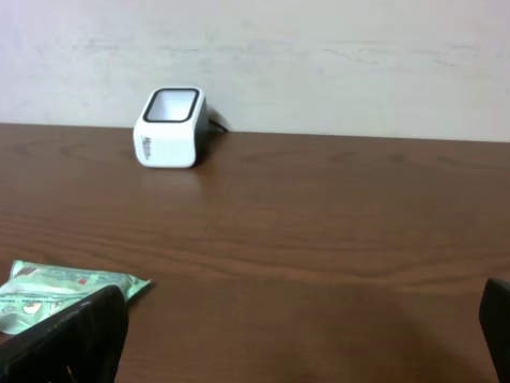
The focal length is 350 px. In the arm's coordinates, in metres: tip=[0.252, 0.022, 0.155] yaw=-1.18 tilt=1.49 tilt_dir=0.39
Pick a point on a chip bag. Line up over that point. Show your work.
Chip bag: pixel (42, 288)
Spot straight below the gripper: below the image
Error right in the image ≈ -0.206 m
Error up in the image ≈ 0.132 m
Image right, in the arm's axes = (cos(yaw), sin(yaw)) = (cos(-1.18), sin(-1.18)) = (0.381, -0.925)
Image up, in the arm's axes = (-sin(yaw), cos(yaw)) = (0.925, 0.381)
Move = error right × image right + error up × image up = -0.206 × (0.381, -0.925) + 0.132 × (0.925, 0.381) = (0.044, 0.241) m
New position = tip + move = (0.252, 0.022) + (0.044, 0.241) = (0.296, 0.263) m
Length of the move = √(0.044² + 0.241²) = 0.245 m
Lined up to begin with (within 0.02 m)? 0.245 ≥ 0.02, so no
